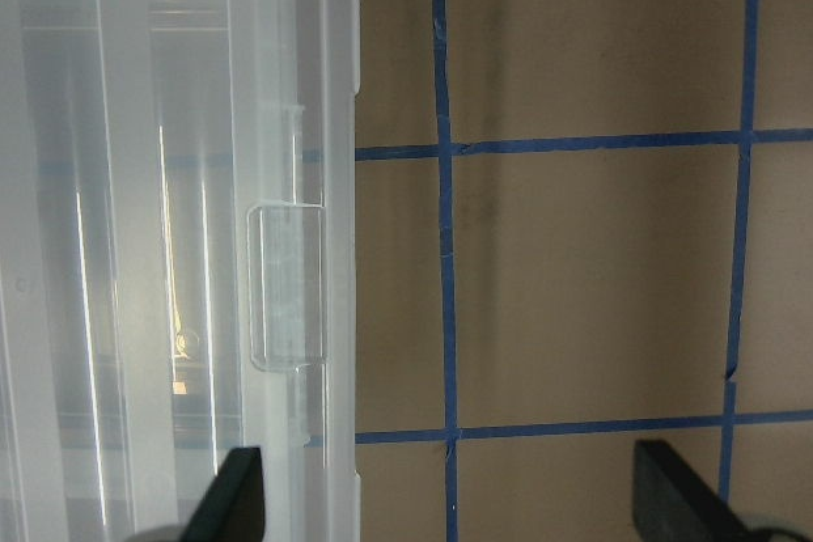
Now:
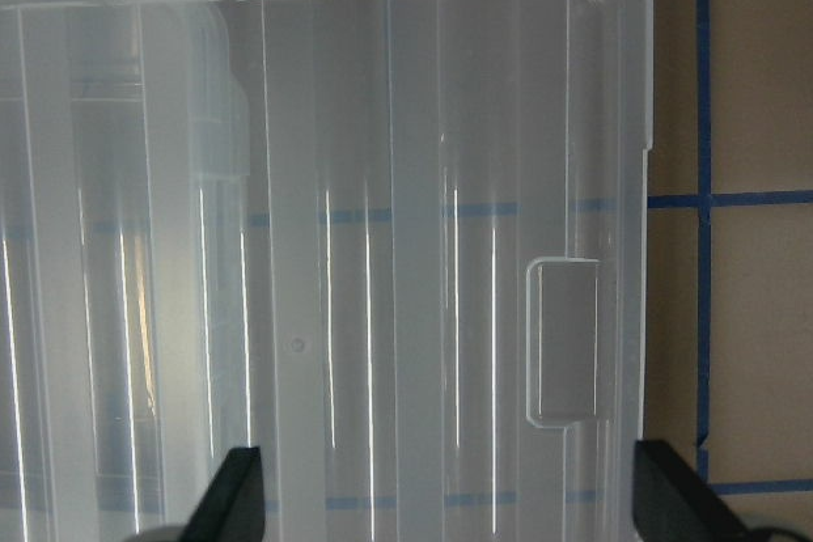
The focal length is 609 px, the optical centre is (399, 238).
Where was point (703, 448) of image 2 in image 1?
[732, 380]
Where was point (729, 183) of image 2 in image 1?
[772, 120]
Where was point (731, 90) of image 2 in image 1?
[778, 24]
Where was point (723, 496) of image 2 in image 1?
[748, 425]
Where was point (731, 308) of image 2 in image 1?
[766, 245]
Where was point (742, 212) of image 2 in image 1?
[783, 149]
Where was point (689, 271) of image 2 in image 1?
[727, 209]
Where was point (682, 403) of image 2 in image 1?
[714, 338]
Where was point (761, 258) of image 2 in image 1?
[798, 195]
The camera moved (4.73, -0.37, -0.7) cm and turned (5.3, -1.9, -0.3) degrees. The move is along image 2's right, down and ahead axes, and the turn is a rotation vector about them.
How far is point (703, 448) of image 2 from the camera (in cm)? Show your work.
In image 1: (732, 380)
Lens distortion: small
Without the rotation = (732, 380) rotated by (-5.3, 1.9, 0.3) degrees = (767, 446)
Shift in x = 767 - 703 = 64 px
Pixels from centre = 767 - 399 = 368 px
Depth = (focal length * move right - pixels from centre * move ahead) / shift = (609 * 4.73 - 368 * (-0.7)) / 64 = (2880.57 - (-257.6)) / 64 = 3138.17 / 64 = 49.0 cm
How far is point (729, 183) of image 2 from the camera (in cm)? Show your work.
In image 1: (772, 120)
Lens distortion: small
Without the rotation = (772, 120) rotated by (-5.3, 1.9, 0.3) degrees = (796, 178)
Shift in x = 796 - 729 = 67 px
Pixels from centre = 796 - 399 = 397 px
Depth = (focal length * move right - pixels from centre * move ahead) / shift = (609 * 4.73 - 397 * (-0.7)) / 67 = (2880.57 - (-277.9)) / 67 = 3158.47 / 67 = 47.1 cm
